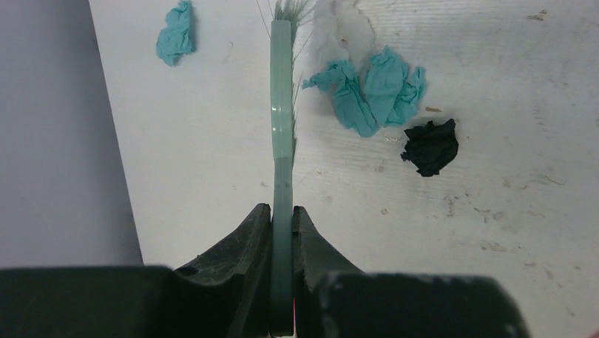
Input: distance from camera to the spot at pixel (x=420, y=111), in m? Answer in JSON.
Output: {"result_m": 0.280}
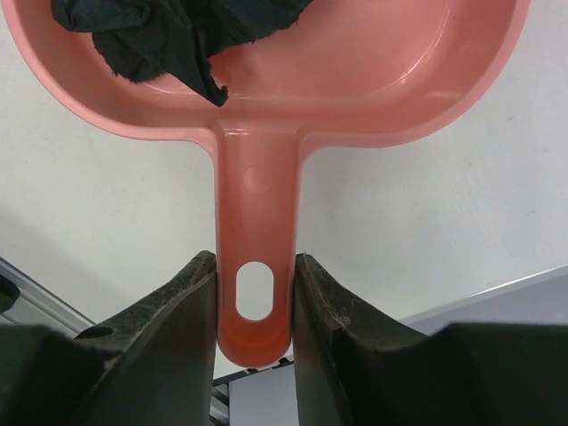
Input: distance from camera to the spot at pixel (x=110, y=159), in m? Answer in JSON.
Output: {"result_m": 0.173}
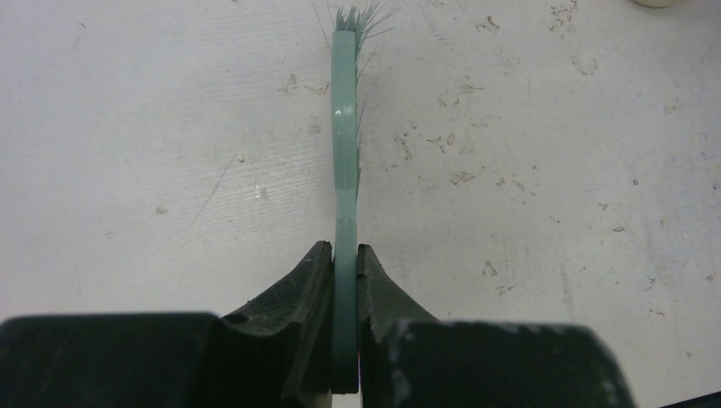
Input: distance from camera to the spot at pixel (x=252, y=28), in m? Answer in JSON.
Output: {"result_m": 0.291}
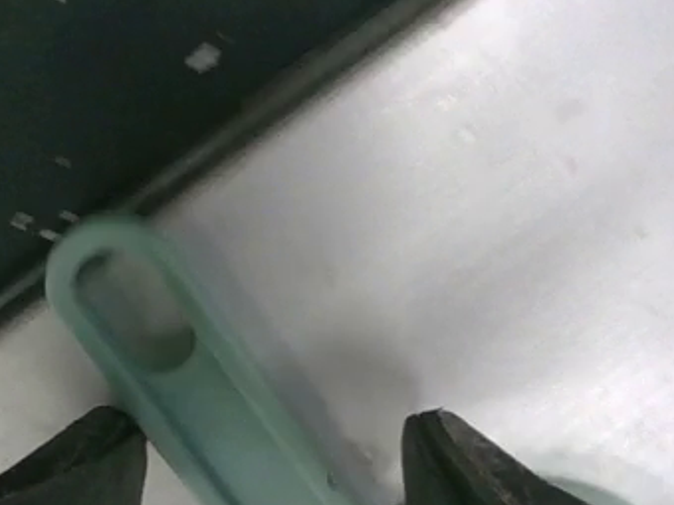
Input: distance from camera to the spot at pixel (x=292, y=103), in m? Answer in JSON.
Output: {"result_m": 0.135}
